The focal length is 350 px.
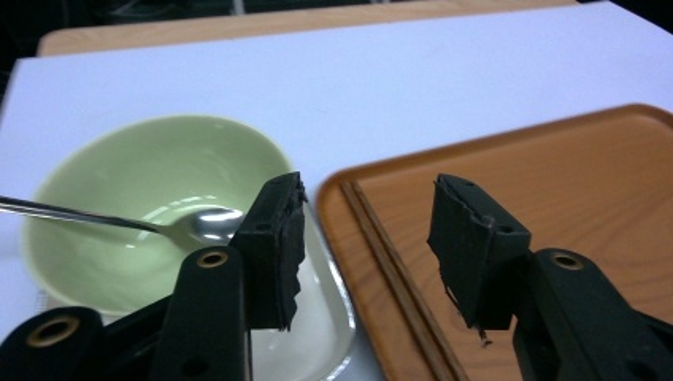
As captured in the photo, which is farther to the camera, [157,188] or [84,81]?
[84,81]

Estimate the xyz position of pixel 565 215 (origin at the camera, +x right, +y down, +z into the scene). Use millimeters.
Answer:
(174, 18, 259)

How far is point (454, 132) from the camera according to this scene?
314mm

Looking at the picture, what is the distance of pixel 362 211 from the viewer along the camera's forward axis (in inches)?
9.62

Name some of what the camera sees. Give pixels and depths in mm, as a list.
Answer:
- bowl (149, 197): 210 mm
- wooden tray (572, 173): 289 mm

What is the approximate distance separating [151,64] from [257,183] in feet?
0.725

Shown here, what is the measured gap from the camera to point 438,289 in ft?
0.700

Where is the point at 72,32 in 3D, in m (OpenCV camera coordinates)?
(-0.303, -0.182, 0.392)

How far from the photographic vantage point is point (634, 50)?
454mm

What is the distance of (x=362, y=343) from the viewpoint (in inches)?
7.57

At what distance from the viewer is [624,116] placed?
0.346m

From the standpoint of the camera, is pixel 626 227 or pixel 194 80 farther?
pixel 194 80

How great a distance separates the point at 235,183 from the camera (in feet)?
0.720

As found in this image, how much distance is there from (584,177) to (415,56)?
21.3 cm

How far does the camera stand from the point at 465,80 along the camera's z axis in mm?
372

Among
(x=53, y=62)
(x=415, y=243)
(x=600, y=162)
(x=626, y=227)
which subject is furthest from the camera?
(x=53, y=62)

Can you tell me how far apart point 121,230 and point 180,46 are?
24.3 centimetres

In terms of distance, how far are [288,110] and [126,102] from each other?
0.141m
